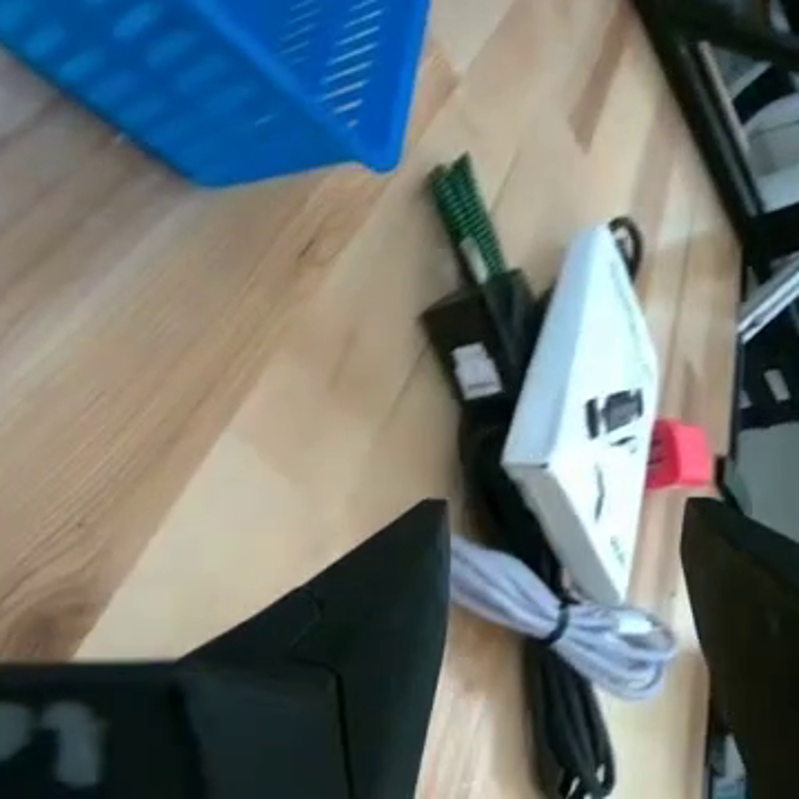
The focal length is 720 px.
Which direction and how far sideways to align the fingertips with the white Acer card-reader box at (584, 400)?
15 millimeters to the right
how far forward along the tool axis is the white Acer card-reader box at (584, 400) relative to the finger tips
130 millimeters
